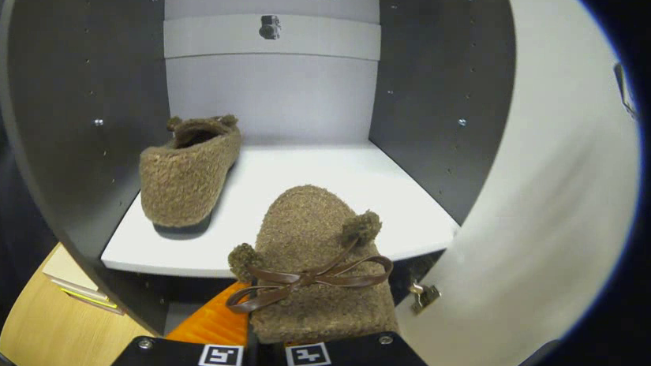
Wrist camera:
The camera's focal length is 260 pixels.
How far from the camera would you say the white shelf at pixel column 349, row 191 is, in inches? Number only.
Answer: 11.6
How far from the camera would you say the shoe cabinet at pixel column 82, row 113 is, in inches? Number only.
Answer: 4.5
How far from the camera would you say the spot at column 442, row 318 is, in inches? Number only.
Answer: 8.9
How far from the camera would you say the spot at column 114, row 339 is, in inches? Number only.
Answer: 10.5
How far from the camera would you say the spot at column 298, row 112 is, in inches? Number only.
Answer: 15.8
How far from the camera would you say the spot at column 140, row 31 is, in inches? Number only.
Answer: 7.3
